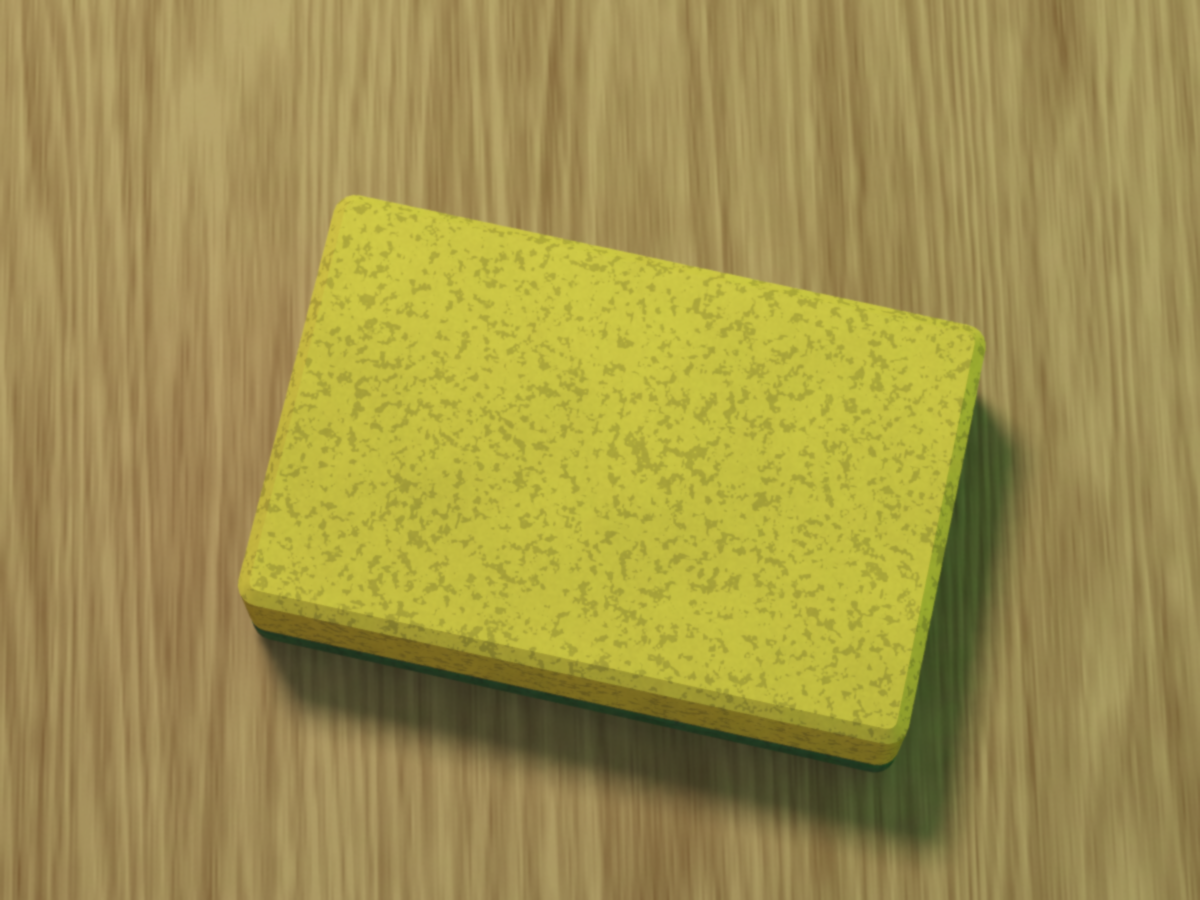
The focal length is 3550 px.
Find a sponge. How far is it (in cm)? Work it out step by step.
Position in the image: (614, 483)
Edge pixels: (282, 412), (943, 553)
Size in the image = √((943 - 282)² + (553 - 412)²) = 676 px
Actual size ≈ 10.7 cm
Distance from the camera = focal length × actual size / size in the image = 3550 × 10.7 / 676 = 56.2 cm
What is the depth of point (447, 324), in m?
0.567
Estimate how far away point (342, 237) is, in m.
0.570
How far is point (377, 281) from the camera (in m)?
0.568
